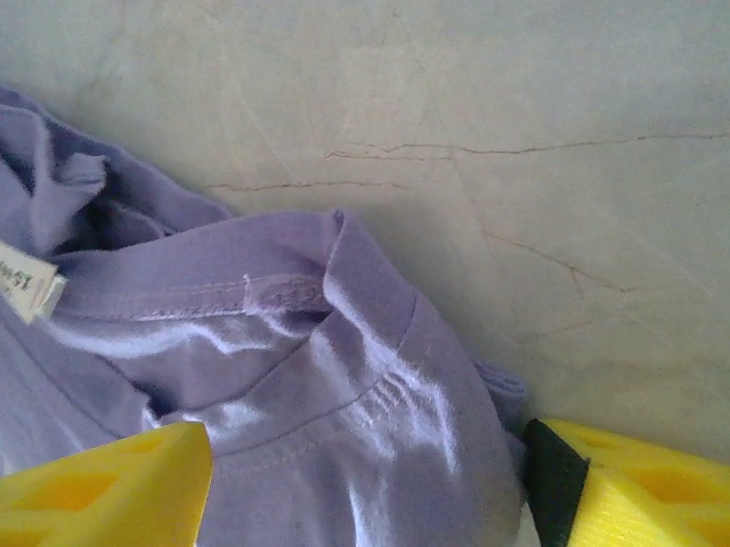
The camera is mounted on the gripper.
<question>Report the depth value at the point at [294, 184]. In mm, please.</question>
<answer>About 111 millimeters.</answer>
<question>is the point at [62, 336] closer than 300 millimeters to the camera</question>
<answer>Yep.</answer>
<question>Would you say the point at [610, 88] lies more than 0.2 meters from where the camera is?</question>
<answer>Nope.</answer>
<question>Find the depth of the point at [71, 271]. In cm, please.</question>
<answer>About 12.3 centimeters.</answer>
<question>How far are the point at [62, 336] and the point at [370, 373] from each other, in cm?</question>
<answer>About 9.4 centimeters.</answer>
